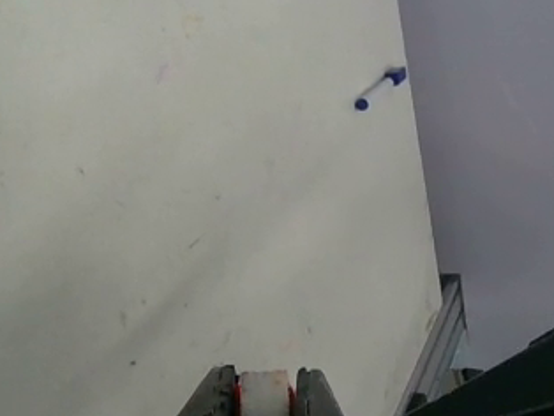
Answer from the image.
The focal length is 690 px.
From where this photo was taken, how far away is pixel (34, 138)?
Pixel (34, 138) appears at a camera distance of 0.257 m.
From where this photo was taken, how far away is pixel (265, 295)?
Pixel (265, 295) appears at a camera distance of 0.402 m.
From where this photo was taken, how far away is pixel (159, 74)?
Pixel (159, 74) appears at a camera distance of 0.324 m.
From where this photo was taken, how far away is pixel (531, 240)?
Pixel (531, 240) appears at a camera distance of 0.741 m.
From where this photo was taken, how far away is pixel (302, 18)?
Pixel (302, 18) appears at a camera distance of 0.463 m.
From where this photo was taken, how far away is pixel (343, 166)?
Pixel (343, 166) appears at a camera distance of 0.517 m.
